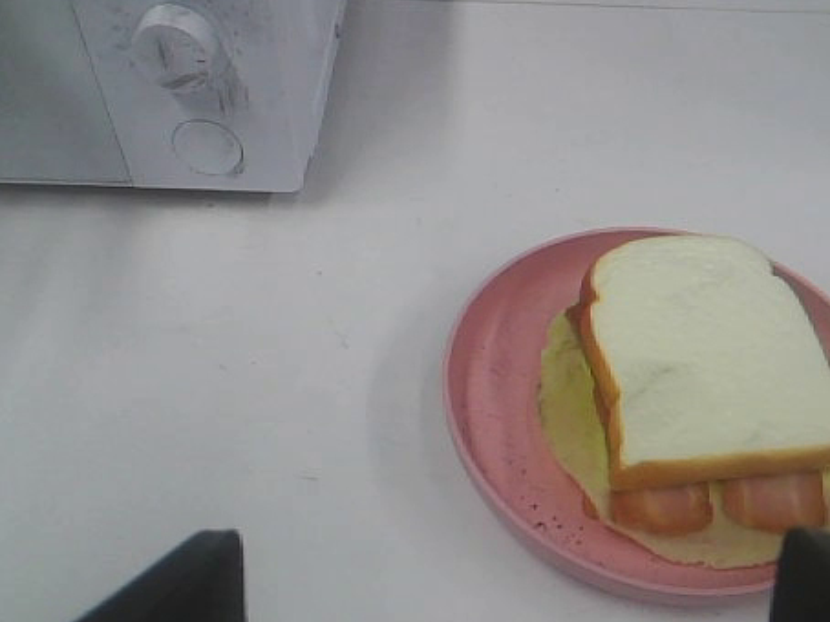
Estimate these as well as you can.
How far would my fingertips travel in a straight line to get to the small round button at (205,145)?
Answer: 427 millimetres
What's the sideways correction so the jaws line up with the microwave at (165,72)?
Answer: Left by 157 millimetres
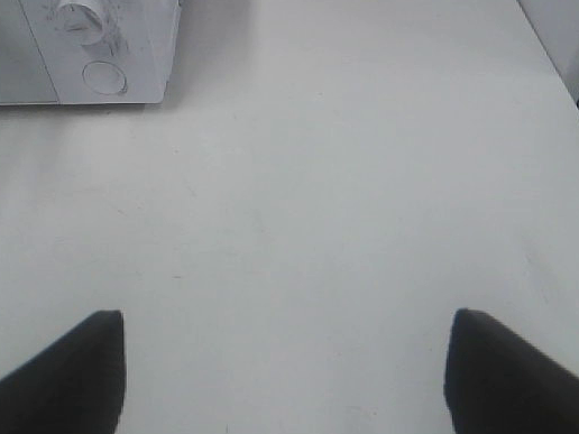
How far would my fingertips travel in a straight line to get to the small round button at (104,77)?
Answer: 425 millimetres
What's the sideways correction so the jaws line up with the microwave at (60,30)?
Answer: Left by 174 millimetres
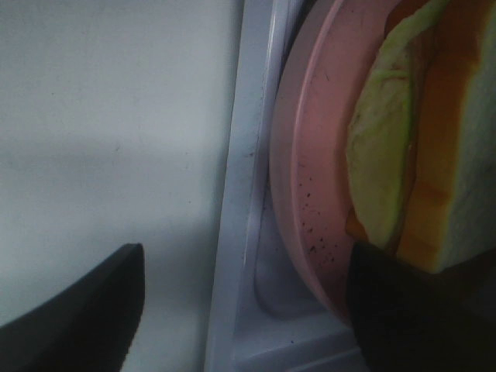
How far would my fingertips travel in a straight line to get to the pink plate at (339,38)?
Answer: 119 millimetres
